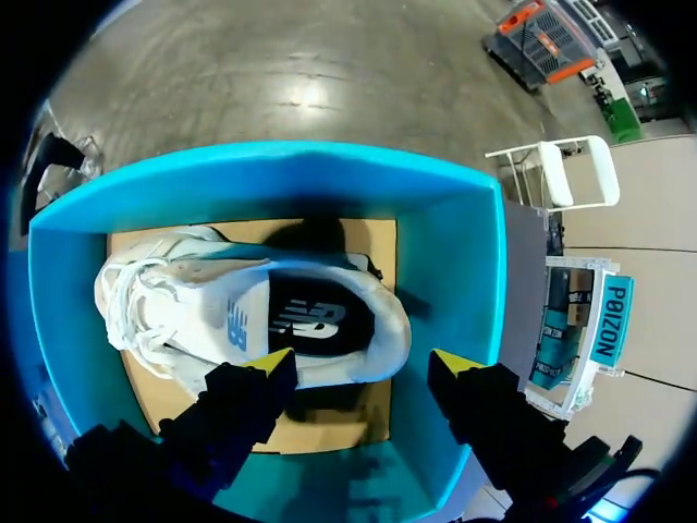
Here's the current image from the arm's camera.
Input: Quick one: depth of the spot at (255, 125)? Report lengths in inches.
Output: about 34 inches
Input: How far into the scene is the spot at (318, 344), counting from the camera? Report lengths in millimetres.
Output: about 166 millimetres
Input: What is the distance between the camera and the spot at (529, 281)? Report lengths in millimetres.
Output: about 314 millimetres
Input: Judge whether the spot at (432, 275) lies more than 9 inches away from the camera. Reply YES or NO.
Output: NO
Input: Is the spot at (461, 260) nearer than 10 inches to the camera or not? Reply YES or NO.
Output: YES
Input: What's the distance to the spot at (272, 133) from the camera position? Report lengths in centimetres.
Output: about 88 centimetres
